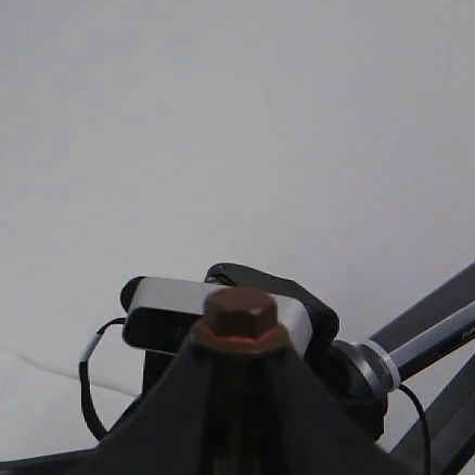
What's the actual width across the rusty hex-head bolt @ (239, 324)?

about 1.6 centimetres

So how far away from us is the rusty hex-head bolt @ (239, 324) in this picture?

about 10.2 centimetres

